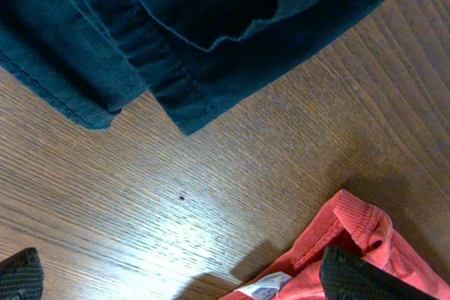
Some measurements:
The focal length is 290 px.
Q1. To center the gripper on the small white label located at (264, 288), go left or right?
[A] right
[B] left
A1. [A]

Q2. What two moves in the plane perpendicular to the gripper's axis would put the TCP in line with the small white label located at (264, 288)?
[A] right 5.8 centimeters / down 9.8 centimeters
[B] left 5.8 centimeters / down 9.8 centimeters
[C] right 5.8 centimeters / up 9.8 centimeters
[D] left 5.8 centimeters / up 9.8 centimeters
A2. [A]

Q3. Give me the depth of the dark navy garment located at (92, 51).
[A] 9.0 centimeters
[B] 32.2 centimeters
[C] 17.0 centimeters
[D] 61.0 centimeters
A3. [A]

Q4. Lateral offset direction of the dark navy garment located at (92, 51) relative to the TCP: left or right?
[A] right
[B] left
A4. [B]

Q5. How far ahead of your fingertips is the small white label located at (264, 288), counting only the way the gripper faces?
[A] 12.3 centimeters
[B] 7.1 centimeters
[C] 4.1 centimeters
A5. [B]

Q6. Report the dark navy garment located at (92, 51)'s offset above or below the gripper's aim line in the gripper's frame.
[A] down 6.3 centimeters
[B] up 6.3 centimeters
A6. [B]

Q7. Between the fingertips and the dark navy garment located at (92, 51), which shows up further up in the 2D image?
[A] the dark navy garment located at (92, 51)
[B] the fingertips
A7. [A]

